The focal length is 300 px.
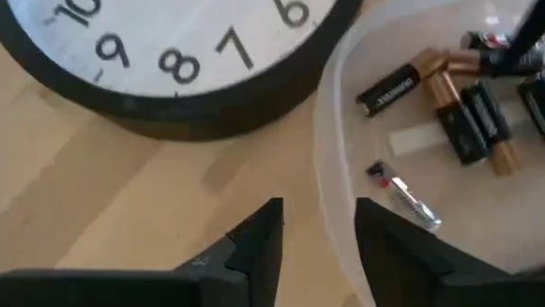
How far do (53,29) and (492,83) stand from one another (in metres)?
0.227

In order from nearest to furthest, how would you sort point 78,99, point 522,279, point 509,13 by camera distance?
point 522,279 < point 78,99 < point 509,13

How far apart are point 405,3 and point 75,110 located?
200mm

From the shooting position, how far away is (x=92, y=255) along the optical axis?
166 millimetres

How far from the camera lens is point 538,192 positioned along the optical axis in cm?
15.5

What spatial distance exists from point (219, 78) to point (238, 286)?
11.8cm

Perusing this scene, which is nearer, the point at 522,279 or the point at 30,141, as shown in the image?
the point at 522,279

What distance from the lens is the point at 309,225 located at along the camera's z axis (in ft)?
0.531

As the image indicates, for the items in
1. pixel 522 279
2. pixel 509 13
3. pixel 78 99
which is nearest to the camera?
pixel 522 279

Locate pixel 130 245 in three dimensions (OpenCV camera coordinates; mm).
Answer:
(-77, 50, 166)

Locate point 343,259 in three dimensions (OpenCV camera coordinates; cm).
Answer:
(3.7, 5.5, 15.6)

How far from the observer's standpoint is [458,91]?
150mm

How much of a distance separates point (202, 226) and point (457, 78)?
0.155 metres

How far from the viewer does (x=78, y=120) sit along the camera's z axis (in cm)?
17.9

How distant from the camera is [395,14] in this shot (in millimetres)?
168

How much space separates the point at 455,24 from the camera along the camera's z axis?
0.170 meters

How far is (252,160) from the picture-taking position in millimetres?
170

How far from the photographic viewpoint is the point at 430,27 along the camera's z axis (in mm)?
170

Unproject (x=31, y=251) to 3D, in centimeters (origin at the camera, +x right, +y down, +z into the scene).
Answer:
(-13.2, 5.3, 16.8)

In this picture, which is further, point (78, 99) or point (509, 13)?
point (509, 13)

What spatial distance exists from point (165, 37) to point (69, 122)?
3.03 inches

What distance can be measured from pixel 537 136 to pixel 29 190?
0.281 m
